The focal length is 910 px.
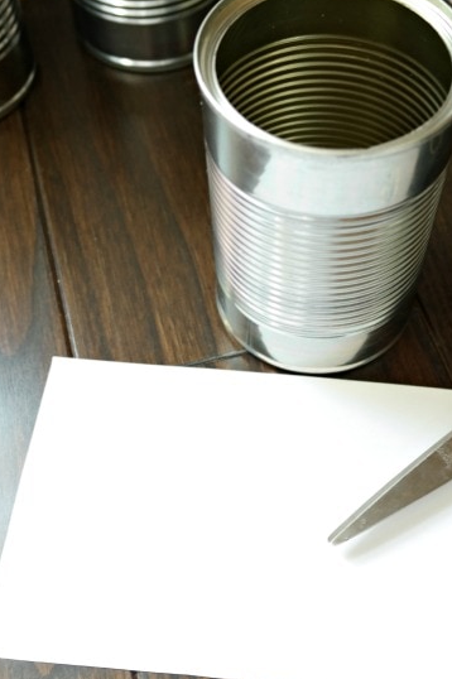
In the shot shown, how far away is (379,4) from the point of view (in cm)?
39

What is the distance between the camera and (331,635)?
1.24 ft

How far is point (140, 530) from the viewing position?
0.41 m

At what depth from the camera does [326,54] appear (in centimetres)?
42

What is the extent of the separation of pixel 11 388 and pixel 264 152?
20 cm

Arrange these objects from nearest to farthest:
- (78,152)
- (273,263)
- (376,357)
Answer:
(273,263) < (376,357) < (78,152)

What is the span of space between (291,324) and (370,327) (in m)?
0.04

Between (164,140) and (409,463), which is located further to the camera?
(164,140)

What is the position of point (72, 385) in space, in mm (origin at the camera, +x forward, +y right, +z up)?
(449, -75, -23)

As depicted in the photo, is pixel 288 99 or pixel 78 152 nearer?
pixel 288 99

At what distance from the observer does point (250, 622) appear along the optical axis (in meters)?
0.38

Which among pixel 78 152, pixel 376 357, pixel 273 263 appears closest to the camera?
pixel 273 263

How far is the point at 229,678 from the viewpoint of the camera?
0.37 m

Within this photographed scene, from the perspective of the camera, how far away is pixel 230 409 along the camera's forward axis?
44 centimetres

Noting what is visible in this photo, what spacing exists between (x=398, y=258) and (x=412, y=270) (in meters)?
0.03

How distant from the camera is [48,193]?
52cm

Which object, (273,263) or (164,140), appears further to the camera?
(164,140)

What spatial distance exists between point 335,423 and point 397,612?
0.09m

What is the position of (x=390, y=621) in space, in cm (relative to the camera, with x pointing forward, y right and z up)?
(38, 7, -12)

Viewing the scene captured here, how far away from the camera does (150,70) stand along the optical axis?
0.57 meters

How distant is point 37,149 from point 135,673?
306 mm

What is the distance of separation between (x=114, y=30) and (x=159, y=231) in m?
0.14

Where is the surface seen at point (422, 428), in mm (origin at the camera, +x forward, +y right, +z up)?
(429, 94, -42)
